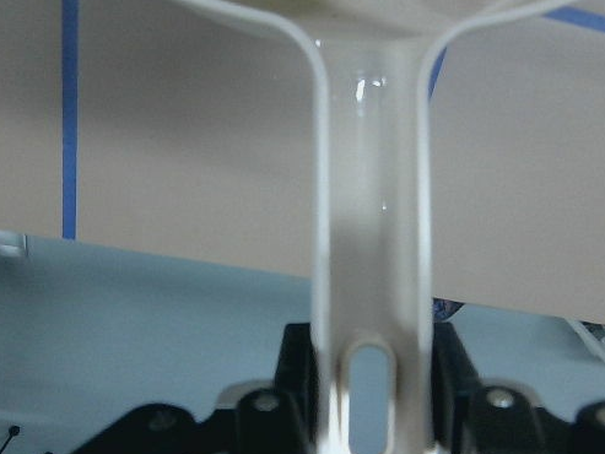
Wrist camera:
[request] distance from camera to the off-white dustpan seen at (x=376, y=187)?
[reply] 16.0 centimeters
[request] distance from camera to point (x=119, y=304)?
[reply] 138.1 centimeters
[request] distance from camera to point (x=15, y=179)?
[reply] 41.6 centimeters
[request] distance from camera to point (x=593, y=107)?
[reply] 41.7 centimeters
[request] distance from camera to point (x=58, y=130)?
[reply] 40.2 centimeters
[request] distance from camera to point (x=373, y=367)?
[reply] 16.3 centimeters
